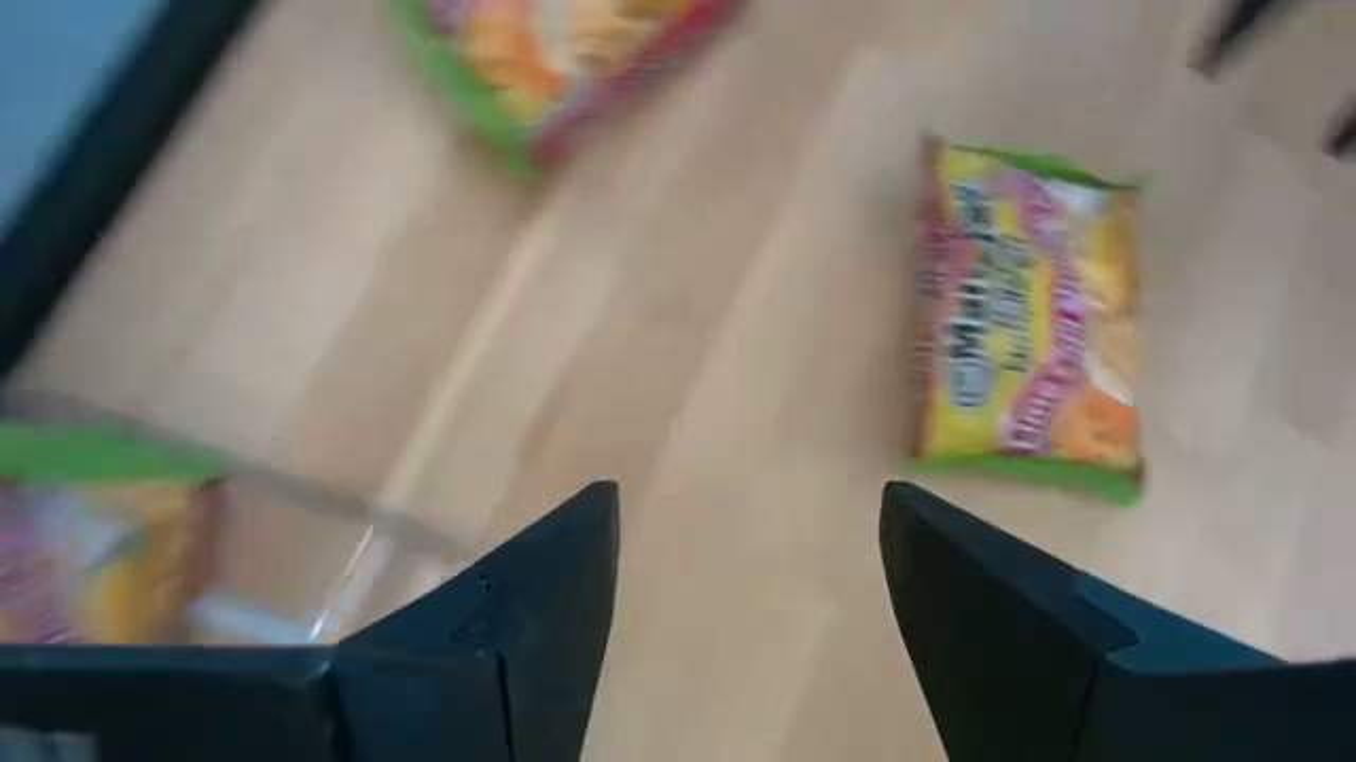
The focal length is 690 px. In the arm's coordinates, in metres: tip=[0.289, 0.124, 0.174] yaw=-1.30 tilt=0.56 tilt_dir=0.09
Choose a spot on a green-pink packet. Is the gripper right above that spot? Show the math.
Green-pink packet: at (562, 64)
Where the gripper would land: (660, 521)
Offset right in the picture ≈ -0.045 m
Offset up in the picture ≈ 0.191 m
Picture right, in the arm's axes = (cos(yaw), sin(yaw)) = (cos(-1.30), sin(-1.30)) = (0.267, -0.964)
Picture up, in the arm's axes = (-sin(yaw), cos(yaw)) = (0.964, 0.267)
Move = offset right × picture right + offset up × picture up = -0.045 × (0.267, -0.964) + 0.191 × (0.964, 0.267) = (0.172, 0.094) m
New position = tip + move = (0.289, 0.124) + (0.172, 0.094) = (0.461, 0.218) m
Distance to move = √(0.172² + 0.094²) = 0.196 m
Lined up (within 0.02 m)? 0.196 ≥ 0.02, so no
